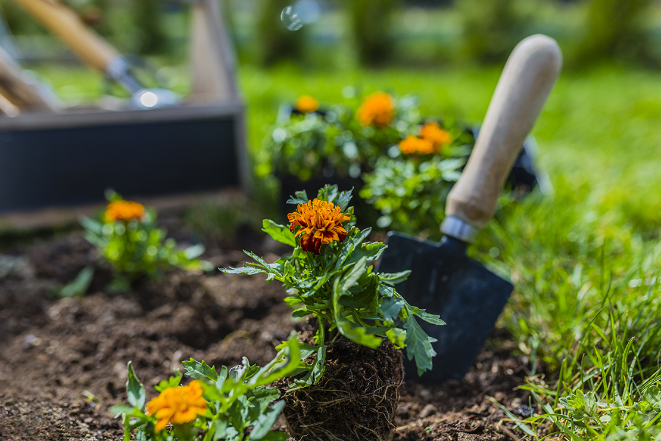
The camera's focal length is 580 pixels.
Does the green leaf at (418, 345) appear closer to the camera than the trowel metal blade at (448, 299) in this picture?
yes
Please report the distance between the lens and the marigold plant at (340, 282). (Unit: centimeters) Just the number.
32.4
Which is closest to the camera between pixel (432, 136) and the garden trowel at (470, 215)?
garden trowel at (470, 215)
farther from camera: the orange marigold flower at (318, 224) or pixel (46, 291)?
pixel (46, 291)
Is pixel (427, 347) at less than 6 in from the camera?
no
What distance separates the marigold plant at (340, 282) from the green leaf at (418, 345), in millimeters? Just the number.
58
